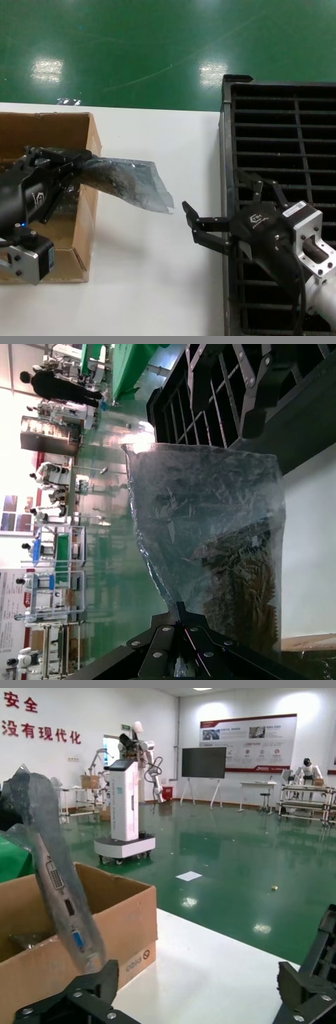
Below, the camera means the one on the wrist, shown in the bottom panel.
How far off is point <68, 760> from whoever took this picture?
I'd estimate 6.128 m.

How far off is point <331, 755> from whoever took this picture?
I'd estimate 5.599 m.

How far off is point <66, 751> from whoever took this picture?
I'd estimate 6.066 m.

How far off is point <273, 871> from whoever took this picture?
I'd estimate 3.152 m.

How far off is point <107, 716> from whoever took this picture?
I'd estimate 6.393 m.

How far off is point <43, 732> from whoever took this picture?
I'd estimate 5.741 m.

